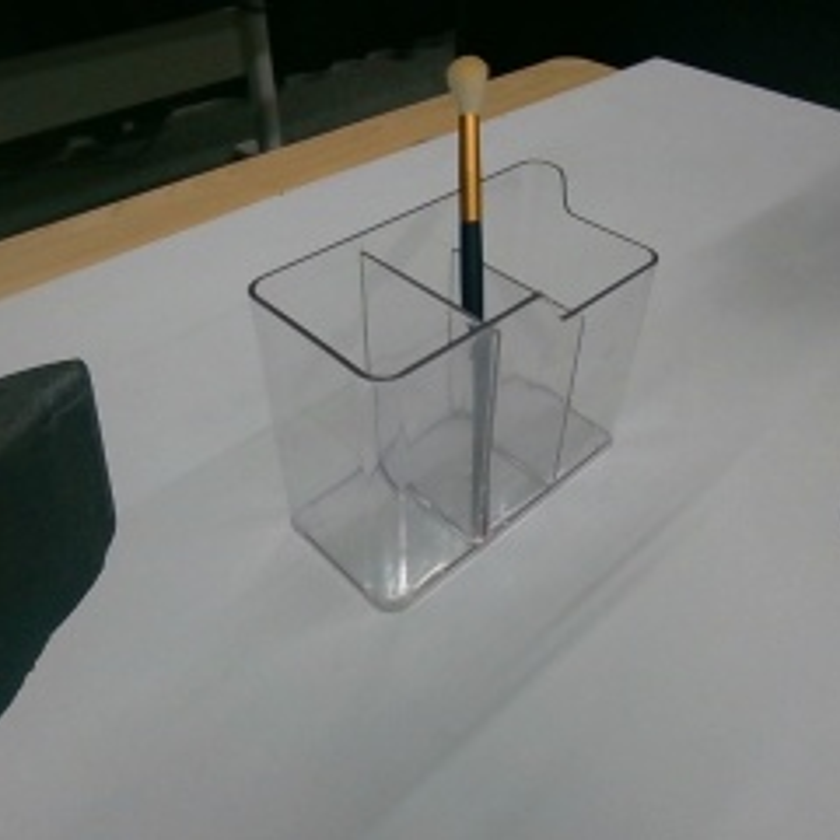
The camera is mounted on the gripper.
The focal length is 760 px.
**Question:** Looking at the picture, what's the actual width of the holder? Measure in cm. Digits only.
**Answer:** 13.4

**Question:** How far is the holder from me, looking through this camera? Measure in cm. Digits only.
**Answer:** 21.1

